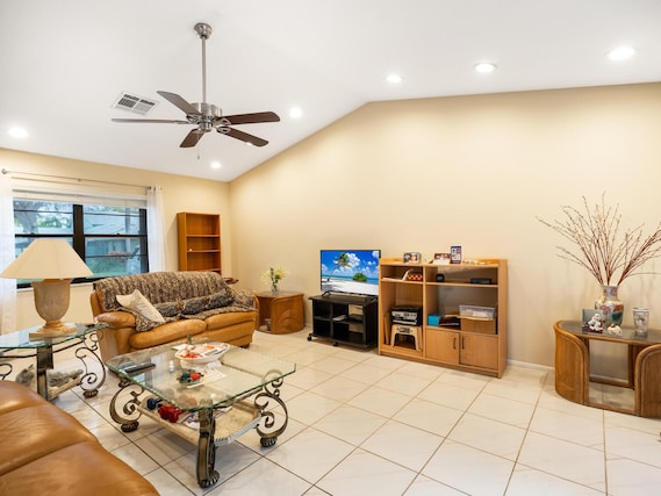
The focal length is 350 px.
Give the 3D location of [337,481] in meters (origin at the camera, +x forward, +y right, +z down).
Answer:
(1.92, 0.04, 1.28)

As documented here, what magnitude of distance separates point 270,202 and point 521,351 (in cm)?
400

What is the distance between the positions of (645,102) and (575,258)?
1.41 meters

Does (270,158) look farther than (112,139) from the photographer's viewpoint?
Yes

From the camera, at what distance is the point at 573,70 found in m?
2.75

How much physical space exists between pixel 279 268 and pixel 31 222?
3.16 m

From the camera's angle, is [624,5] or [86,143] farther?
[86,143]

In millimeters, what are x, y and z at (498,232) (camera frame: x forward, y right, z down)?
(3541, 1738, -155)

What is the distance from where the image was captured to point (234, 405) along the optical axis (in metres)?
2.44

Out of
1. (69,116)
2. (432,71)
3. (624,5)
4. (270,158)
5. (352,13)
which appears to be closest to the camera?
(624,5)

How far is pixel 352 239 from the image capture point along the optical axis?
4.67 m

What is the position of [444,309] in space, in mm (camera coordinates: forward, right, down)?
(3857, 1273, 686)

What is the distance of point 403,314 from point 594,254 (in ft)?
6.17

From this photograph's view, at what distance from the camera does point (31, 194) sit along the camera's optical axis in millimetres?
4401

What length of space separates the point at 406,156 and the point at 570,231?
1.89 m

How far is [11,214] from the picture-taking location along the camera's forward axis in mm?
4164

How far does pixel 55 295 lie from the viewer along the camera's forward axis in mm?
2817

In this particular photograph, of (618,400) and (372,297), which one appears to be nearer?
(618,400)

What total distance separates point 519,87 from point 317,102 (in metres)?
2.16

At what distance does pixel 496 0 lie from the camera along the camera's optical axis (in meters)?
2.03

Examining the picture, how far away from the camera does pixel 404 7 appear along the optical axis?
7.32 feet

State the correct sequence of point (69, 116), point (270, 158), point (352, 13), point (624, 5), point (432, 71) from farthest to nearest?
point (270, 158) > point (69, 116) > point (432, 71) > point (352, 13) > point (624, 5)

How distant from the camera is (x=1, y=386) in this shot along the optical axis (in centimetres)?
214
